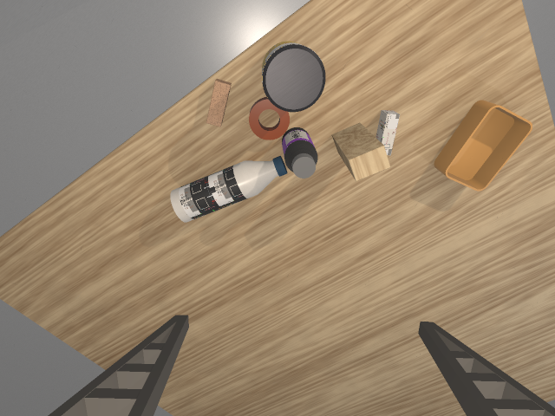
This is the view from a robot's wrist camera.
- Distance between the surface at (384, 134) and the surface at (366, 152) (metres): 0.101
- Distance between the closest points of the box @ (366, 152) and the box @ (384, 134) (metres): 0.015
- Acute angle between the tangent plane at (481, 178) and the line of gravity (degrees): 0
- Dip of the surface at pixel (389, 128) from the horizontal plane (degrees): 1
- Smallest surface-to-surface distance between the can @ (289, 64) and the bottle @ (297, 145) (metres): 0.047
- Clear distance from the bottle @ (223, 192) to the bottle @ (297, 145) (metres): 0.007
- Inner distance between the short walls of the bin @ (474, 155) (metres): 0.116
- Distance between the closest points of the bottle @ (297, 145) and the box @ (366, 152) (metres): 0.034
